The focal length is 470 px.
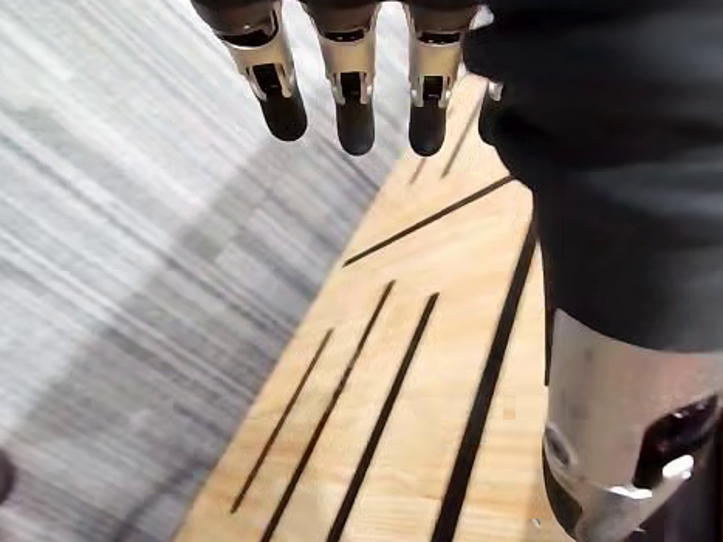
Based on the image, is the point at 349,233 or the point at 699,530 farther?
the point at 349,233

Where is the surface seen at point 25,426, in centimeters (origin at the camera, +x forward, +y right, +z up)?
(58.3, -38.4, -17.8)

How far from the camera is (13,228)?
2.057ft

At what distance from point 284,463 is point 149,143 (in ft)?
1.76

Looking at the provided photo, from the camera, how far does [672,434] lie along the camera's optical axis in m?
0.08

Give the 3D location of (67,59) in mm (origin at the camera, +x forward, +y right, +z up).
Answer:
(710, -419, 304)

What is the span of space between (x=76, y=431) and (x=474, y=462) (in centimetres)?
53.1

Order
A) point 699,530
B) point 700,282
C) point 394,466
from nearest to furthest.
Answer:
1. point 700,282
2. point 699,530
3. point 394,466

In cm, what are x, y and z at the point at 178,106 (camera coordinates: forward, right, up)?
(79.2, -29.5, 27.0)

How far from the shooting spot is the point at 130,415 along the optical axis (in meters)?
0.64

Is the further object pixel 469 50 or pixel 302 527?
pixel 302 527

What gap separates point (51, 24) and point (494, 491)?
833 mm

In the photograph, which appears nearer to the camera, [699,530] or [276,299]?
[699,530]

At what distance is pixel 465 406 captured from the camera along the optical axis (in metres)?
0.32

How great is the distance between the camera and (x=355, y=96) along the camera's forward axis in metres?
0.17

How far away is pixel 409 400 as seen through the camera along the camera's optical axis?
372mm

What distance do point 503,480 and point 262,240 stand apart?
63.5cm

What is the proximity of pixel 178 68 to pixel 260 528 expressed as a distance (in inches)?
28.02

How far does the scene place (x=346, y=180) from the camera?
952 millimetres

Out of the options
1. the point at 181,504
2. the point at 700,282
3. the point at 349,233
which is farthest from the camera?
the point at 349,233

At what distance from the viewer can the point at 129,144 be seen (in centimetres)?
73.4

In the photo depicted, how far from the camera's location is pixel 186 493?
2.143ft

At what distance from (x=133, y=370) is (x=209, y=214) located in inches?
10.20
